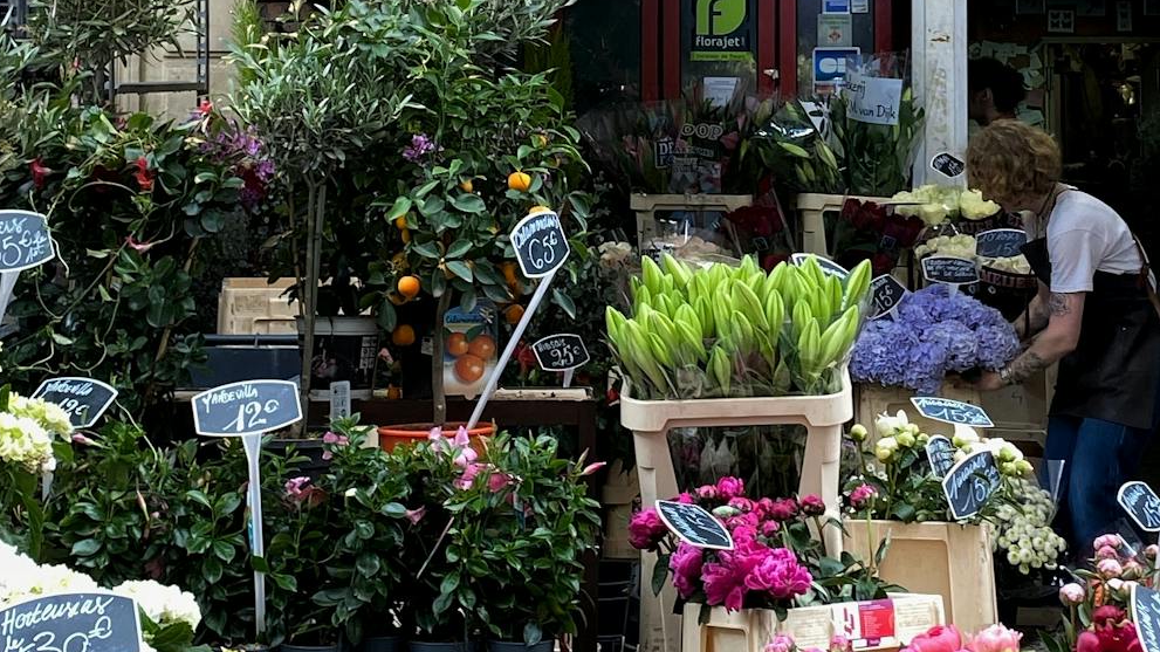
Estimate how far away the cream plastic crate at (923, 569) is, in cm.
524.2
